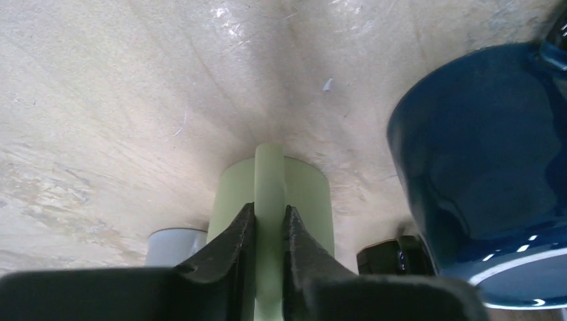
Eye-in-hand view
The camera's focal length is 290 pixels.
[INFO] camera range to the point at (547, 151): 3 in
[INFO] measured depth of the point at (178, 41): 5 in
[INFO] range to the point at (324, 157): 7 in
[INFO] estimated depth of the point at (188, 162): 7 in
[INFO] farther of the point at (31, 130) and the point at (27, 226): The point at (27, 226)
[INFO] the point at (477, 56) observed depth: 5 in
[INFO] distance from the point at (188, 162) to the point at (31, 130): 4 in
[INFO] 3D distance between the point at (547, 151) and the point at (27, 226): 15 in
